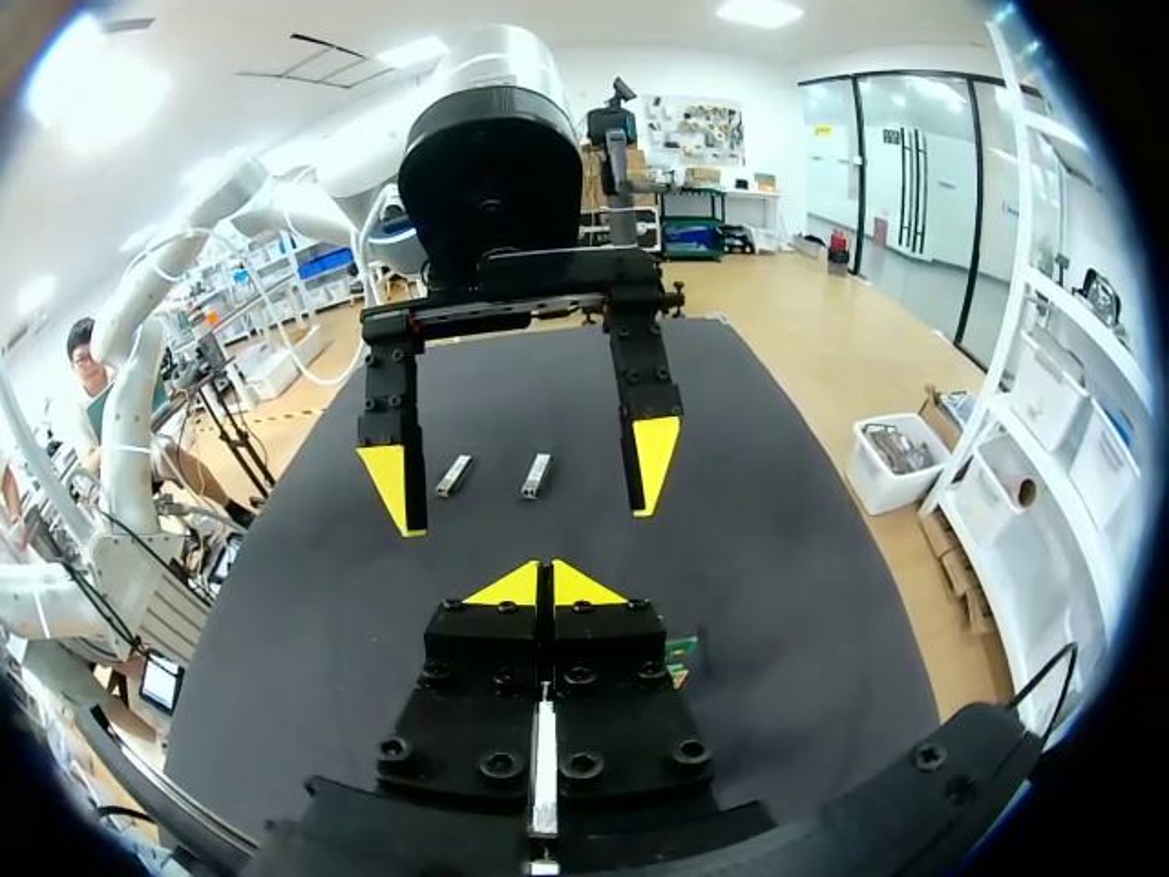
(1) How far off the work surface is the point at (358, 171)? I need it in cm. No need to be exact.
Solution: 31 centimeters.
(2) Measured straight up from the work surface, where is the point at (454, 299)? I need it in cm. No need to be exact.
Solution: 22 centimeters.
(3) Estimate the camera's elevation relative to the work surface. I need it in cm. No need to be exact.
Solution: 27 centimeters.
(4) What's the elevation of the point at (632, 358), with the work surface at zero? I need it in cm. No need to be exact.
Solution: 19 centimeters.
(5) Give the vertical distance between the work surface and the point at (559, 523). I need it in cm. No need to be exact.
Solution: 0 centimeters.
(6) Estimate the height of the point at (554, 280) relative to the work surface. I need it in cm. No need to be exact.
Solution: 22 centimeters.
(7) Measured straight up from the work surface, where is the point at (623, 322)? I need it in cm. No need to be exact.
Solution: 20 centimeters.
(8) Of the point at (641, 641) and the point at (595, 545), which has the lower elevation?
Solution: The point at (595, 545).
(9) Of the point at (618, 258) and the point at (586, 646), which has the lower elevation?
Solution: The point at (586, 646).
